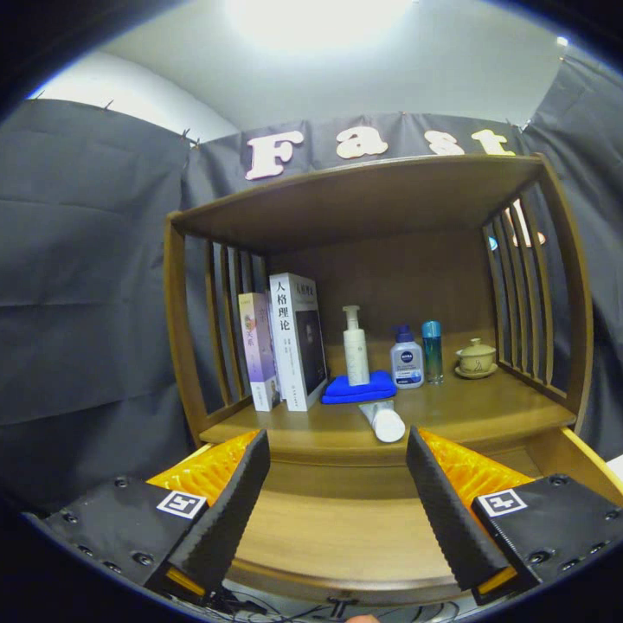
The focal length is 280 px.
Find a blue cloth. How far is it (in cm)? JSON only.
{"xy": [380, 390], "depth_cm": 48.3}
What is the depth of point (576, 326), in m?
0.26
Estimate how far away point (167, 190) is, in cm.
86.2
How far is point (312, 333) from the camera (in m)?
0.56
